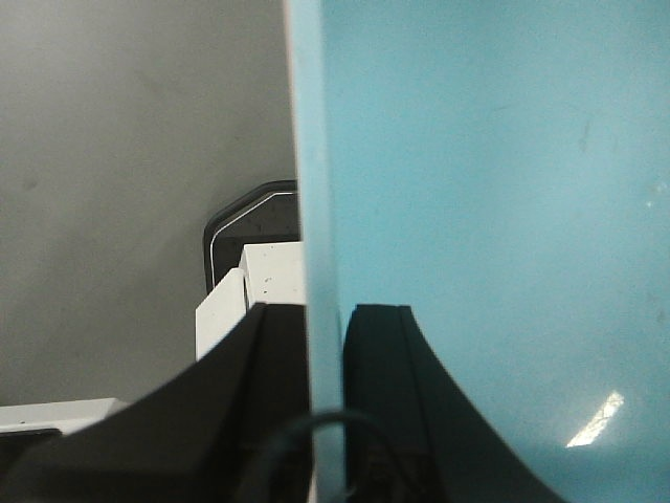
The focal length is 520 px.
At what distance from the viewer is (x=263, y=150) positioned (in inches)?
41.38

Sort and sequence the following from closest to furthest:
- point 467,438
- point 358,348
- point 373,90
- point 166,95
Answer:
point 467,438 < point 358,348 < point 373,90 < point 166,95

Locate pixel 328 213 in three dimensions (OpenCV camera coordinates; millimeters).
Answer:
(1, -3, 89)

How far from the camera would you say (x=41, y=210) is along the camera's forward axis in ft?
3.319

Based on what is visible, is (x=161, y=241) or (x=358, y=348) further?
(x=161, y=241)

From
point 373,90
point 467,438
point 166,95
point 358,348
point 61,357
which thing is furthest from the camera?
point 61,357

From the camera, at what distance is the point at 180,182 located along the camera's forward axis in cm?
99.9

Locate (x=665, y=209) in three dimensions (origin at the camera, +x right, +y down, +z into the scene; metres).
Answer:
(0.121, -0.007, 0.184)

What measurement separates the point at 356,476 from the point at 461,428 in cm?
1.9

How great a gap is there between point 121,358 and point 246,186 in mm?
516

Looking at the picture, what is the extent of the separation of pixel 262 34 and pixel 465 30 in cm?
106.5

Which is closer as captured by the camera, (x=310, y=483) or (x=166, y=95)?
(x=310, y=483)

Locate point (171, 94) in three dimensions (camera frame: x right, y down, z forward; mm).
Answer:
(-280, -245, 954)

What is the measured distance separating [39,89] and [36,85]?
0.037 feet

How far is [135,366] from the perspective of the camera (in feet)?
3.741

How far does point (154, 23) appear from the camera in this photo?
1057 millimetres

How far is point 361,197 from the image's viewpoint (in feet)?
0.569

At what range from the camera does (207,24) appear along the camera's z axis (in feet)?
3.366

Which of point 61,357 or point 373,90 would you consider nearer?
point 373,90

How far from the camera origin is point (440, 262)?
17.8cm

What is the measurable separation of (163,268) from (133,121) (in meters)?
0.298

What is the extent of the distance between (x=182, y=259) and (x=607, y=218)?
3.175ft

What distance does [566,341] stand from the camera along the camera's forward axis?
18.8 centimetres
